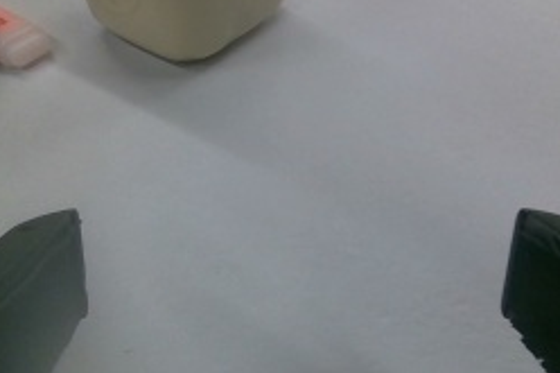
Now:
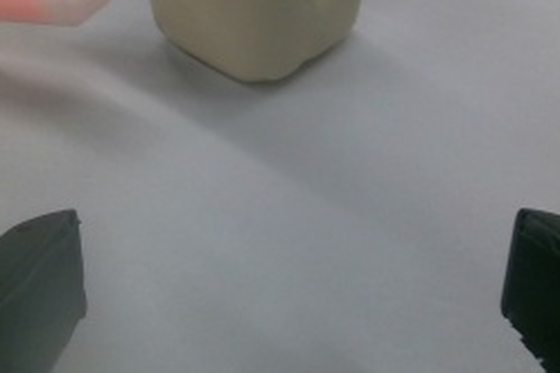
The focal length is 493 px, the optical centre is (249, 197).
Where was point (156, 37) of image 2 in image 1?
[96, 27]
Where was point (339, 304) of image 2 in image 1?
[257, 255]
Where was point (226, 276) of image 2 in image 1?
[152, 238]
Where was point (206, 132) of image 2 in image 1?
[139, 110]
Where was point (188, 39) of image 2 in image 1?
[121, 25]
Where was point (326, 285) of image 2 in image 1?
[245, 240]
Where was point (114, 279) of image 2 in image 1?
hidden
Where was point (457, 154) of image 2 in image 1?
[376, 115]
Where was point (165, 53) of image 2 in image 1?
[104, 41]
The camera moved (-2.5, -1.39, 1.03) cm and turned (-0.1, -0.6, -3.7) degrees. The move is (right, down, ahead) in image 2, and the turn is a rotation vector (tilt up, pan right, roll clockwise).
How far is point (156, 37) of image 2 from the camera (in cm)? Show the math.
Same point in image 1: (96, 27)
Lens distortion: small
Without the rotation = (96, 27) rotated by (0.1, 0.6, 3.7) degrees = (113, 17)
Disparity in x = 113 - 156 = -43 px
Pixels from centre = 113 - 249 = -136 px
Depth = (focal length * move right - pixels from centre * move ahead) / disparity = (493 * (-2.5) - (-136) * 1.03) / (-43) = (-1232.5 - (-140.08)) / (-43) = -1092.42 / (-43) = 25.4 cm
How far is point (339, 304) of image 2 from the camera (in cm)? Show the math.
Same point in image 1: (257, 255)
Lens distortion: small
Without the rotation = (257, 255) rotated by (0.1, 0.6, 3.7) degrees = (258, 255)
Disparity in x = 258 - 339 = -81 px
Pixels from centre = 258 - 249 = 9 px
Depth = (focal length * move right - pixels from centre * move ahead) / disparity = (493 * (-2.5) - 9 * 1.03) / (-81) = (-1232.5 - 9.27) / (-81) = -1241.77 / (-81) = 15.3 cm
